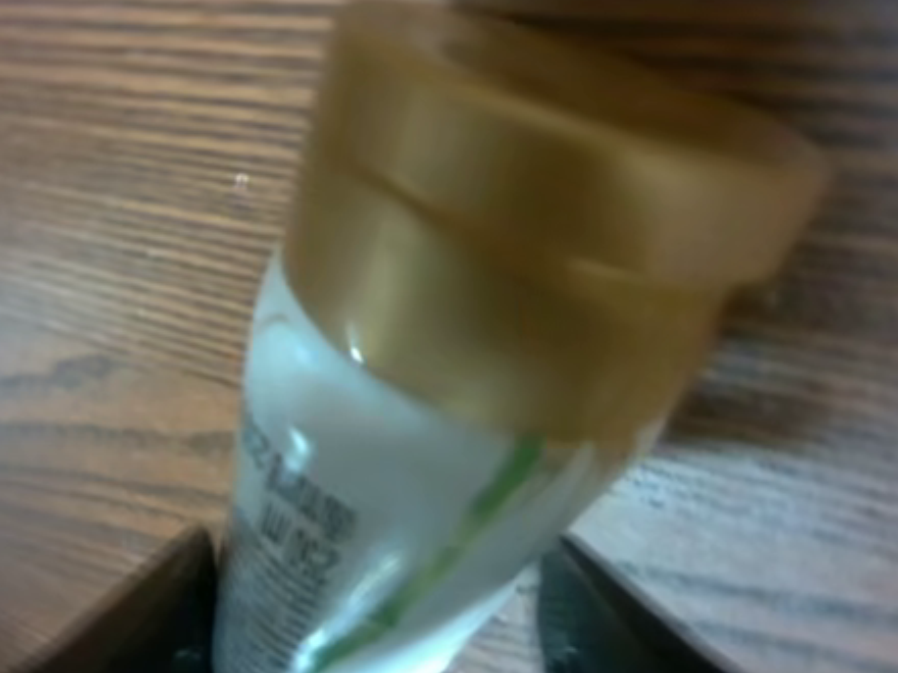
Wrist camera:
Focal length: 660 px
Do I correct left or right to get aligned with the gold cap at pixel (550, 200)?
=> right
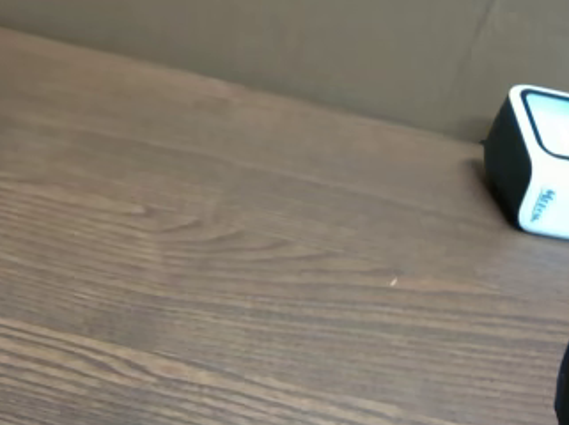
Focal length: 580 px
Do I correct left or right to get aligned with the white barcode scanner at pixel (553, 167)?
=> right
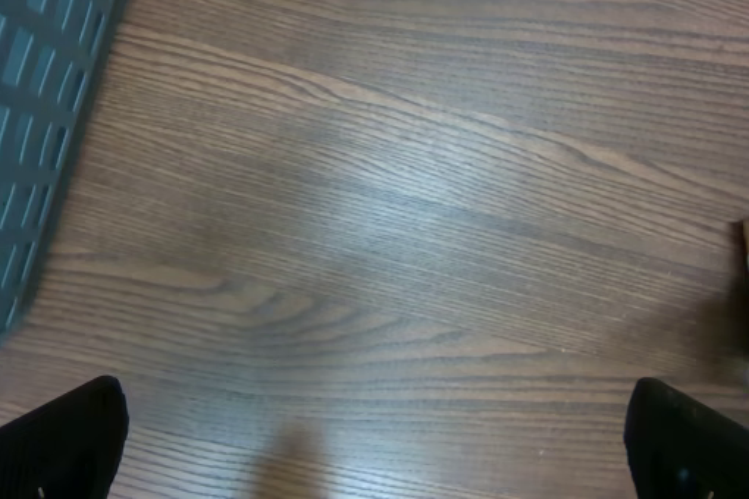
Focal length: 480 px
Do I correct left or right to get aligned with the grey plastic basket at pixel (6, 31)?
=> left
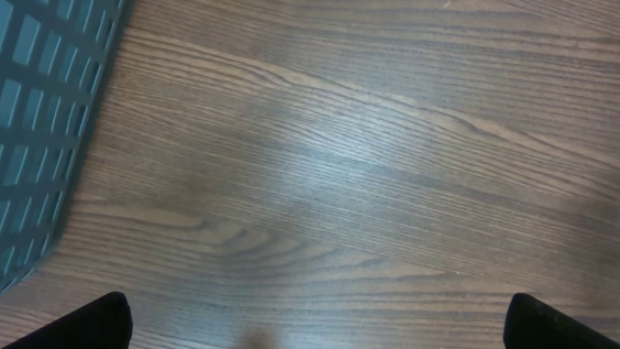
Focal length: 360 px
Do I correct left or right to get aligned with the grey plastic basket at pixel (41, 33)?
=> left
